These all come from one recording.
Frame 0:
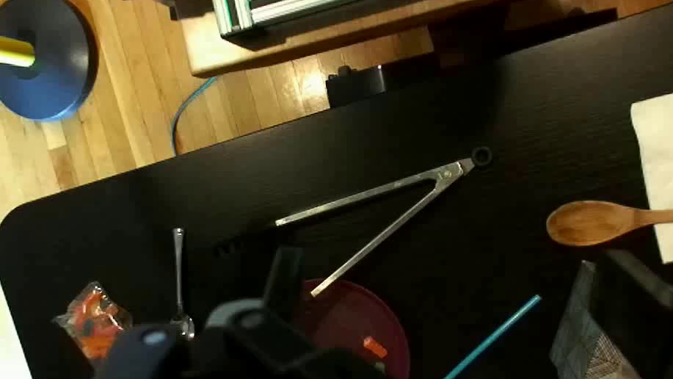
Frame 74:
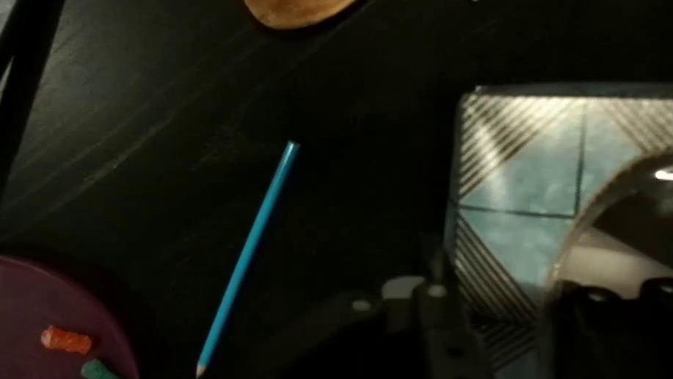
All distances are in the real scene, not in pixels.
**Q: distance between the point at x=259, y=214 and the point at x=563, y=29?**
208 millimeters

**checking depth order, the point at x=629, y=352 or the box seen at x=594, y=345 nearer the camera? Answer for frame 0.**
the point at x=629, y=352

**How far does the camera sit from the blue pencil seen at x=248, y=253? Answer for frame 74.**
340 millimeters

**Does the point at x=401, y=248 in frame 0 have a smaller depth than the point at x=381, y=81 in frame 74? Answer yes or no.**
no

